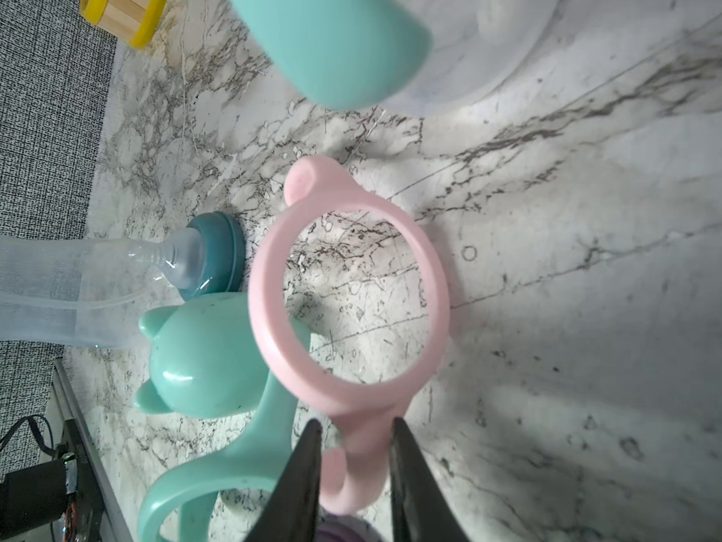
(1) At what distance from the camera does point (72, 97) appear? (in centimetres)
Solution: Maybe 57.0 cm.
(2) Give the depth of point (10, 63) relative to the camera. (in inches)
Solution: Depth: 20.0 in.
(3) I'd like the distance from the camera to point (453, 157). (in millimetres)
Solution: 122 mm.
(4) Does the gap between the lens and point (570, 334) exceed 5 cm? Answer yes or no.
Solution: Yes.
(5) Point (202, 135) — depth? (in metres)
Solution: It's 0.273 m away.
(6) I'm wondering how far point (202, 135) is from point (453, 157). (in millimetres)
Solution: I'd say 246 mm.
